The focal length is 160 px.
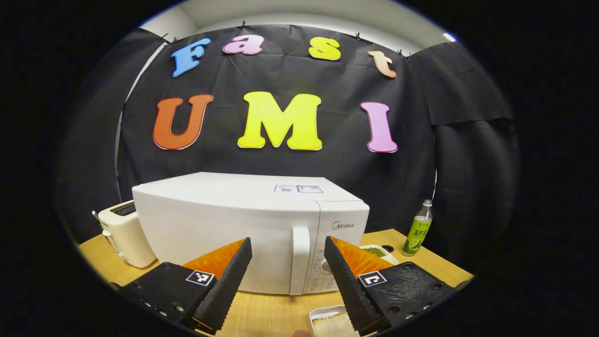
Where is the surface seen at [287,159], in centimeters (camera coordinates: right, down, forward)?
(-4.5, -4.0, 60.2)

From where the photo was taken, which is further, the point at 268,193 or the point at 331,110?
the point at 331,110

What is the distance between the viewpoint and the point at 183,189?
7.76 inches

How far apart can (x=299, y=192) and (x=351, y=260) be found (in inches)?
6.42

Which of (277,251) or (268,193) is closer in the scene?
(277,251)

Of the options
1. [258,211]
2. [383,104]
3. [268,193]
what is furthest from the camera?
[383,104]

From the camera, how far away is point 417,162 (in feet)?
2.047

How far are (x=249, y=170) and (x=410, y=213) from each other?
787mm

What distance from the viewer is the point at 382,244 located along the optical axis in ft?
1.352

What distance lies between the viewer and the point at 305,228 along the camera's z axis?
0.173 m

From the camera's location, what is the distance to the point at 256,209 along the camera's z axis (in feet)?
0.550

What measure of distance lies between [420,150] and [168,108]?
124.4 centimetres

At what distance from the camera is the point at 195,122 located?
0.524m

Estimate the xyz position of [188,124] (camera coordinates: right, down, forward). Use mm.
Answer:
(-460, -217, 516)

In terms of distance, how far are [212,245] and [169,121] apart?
659 mm

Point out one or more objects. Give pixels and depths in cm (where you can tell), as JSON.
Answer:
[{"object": "microwave", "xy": [236, 224], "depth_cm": 16.6}, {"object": "control panel", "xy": [349, 233], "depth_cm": 18.0}, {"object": "food", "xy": [331, 327]}, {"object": "green bottle", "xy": [417, 232], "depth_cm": 30.9}, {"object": "toaster", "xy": [123, 234]}, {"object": "divided dish", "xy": [376, 250], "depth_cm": 37.2}]

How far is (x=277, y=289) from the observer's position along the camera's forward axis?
18.0 centimetres

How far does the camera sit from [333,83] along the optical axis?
25.46 inches
